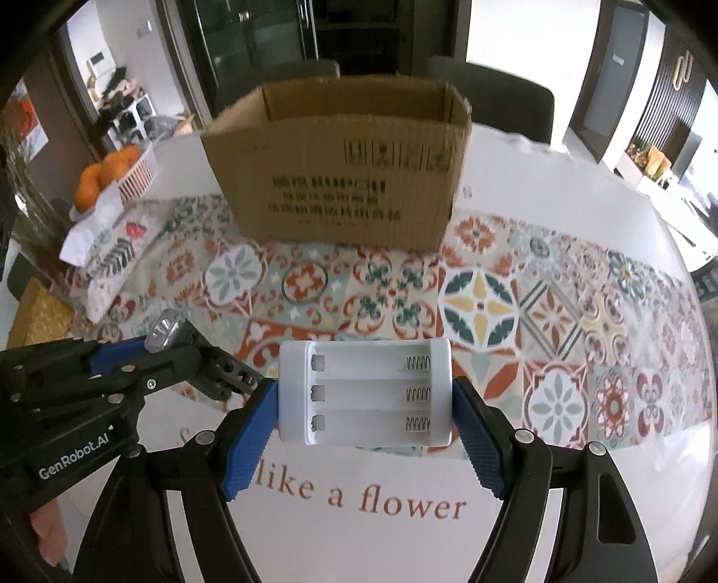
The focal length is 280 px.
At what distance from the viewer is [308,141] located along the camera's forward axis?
185 mm

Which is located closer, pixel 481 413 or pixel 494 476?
pixel 494 476

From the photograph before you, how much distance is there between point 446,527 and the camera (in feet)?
0.570

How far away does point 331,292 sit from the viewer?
0.281 meters

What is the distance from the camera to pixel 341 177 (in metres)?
0.217

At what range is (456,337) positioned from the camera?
253mm

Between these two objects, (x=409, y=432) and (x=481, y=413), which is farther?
(x=409, y=432)

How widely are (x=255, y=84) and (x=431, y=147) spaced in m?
0.646

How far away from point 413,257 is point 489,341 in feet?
0.397

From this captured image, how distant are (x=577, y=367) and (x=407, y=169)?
265mm

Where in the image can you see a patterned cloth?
[107, 250]

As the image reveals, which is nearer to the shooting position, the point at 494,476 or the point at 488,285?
the point at 494,476

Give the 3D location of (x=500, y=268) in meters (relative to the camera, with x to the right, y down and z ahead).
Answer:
(0.157, -0.046, 0.287)

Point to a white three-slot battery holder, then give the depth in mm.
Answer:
(366,396), 116 mm

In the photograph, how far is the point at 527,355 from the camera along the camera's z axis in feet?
0.785

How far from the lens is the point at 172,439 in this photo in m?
0.212

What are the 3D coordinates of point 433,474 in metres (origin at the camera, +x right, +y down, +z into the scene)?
(0.059, 0.140, 0.198)

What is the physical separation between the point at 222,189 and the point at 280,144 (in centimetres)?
9.4

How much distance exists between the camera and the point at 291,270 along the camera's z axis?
296mm
